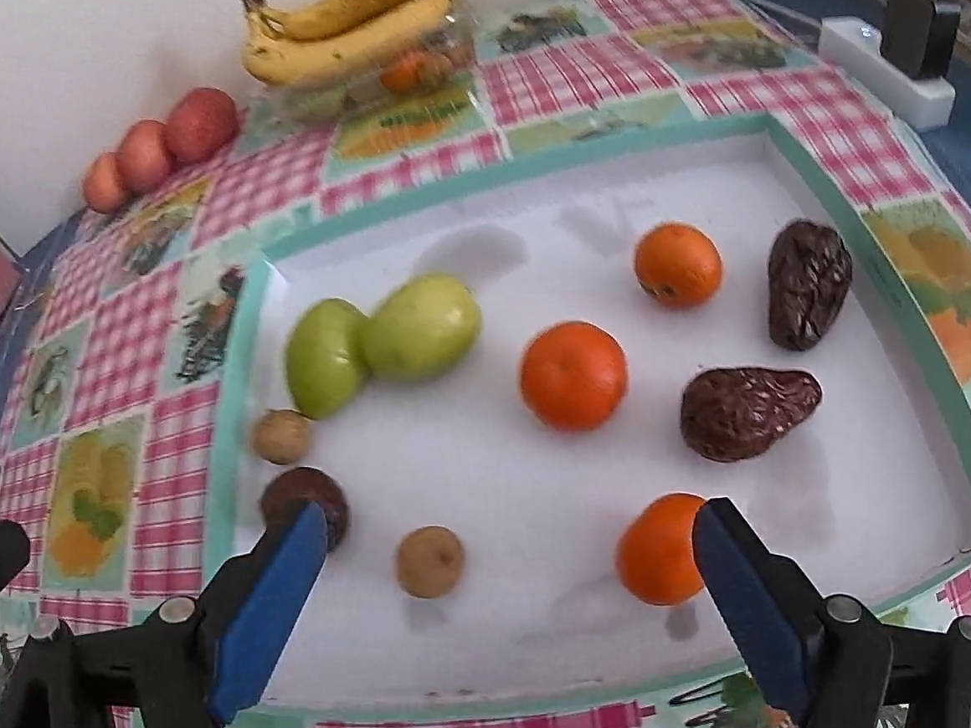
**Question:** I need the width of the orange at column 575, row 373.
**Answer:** roughly 1.5 inches

